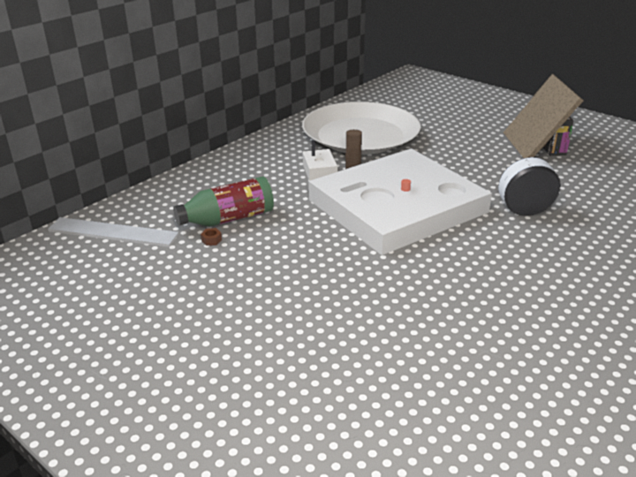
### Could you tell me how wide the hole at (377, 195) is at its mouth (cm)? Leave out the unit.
5.1

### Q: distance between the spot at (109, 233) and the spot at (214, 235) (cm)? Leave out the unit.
15.4

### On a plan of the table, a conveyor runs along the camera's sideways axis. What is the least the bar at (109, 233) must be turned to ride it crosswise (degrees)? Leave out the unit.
77

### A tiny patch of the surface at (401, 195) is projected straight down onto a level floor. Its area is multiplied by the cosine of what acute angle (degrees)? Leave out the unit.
1

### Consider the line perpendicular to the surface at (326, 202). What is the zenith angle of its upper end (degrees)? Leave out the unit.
90

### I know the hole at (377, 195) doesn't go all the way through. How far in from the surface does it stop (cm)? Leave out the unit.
0.6

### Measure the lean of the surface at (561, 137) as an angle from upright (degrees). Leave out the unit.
0

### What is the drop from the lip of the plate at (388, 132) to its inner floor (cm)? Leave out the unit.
2.1

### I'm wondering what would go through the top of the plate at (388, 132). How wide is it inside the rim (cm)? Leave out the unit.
21.3

